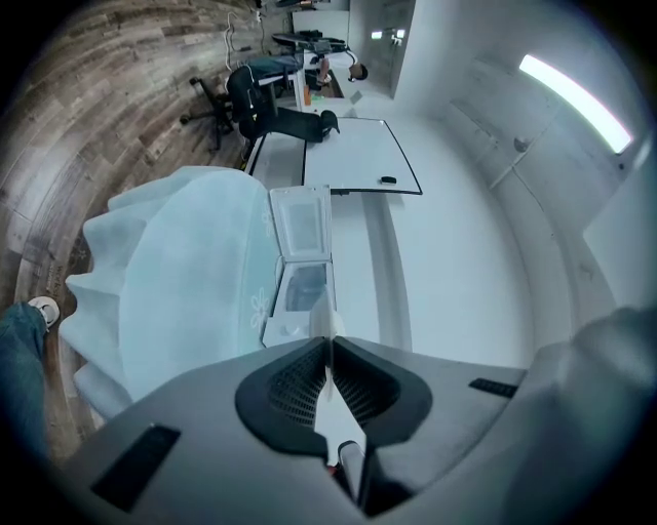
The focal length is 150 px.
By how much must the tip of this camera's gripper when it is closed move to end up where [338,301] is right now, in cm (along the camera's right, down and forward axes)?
(5.9, 23.7, 99.5)

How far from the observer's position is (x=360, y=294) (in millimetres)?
1122

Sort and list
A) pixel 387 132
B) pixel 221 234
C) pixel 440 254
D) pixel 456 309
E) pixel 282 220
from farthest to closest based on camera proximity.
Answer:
pixel 387 132 > pixel 440 254 > pixel 456 309 > pixel 282 220 > pixel 221 234

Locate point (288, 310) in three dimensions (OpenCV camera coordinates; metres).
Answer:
(-0.165, 0.199, 0.614)

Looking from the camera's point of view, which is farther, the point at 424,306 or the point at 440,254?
the point at 440,254

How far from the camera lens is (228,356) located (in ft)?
0.948

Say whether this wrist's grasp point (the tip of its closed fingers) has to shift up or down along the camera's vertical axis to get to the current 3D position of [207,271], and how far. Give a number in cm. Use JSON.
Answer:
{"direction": "up", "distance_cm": 3.5}

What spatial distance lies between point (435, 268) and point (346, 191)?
86.8 cm

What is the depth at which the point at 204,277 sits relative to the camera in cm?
25.2

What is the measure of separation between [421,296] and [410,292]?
9.2cm

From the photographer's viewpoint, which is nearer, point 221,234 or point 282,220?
point 221,234

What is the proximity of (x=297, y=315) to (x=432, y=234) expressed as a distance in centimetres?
119.3

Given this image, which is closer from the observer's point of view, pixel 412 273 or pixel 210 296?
pixel 210 296

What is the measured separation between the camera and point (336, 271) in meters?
1.175

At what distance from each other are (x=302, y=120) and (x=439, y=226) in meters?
1.531

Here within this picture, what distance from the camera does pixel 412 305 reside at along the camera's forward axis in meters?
0.942

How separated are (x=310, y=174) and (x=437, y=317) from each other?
1.384m

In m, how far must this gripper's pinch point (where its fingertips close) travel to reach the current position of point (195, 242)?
0.291

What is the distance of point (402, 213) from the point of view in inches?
45.60

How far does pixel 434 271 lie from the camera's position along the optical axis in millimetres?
1018

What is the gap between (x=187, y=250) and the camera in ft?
0.689

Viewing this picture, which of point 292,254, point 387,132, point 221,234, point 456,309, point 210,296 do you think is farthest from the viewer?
point 387,132

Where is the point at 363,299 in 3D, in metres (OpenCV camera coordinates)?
(0.257, 0.280, 1.110)

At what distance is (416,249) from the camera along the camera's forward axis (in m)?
1.066

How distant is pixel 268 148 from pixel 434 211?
2016 mm

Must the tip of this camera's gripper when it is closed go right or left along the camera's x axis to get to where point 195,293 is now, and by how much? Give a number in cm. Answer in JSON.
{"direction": "left", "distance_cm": 24.6}

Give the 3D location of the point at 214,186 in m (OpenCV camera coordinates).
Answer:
(-0.248, -0.165, 0.270)
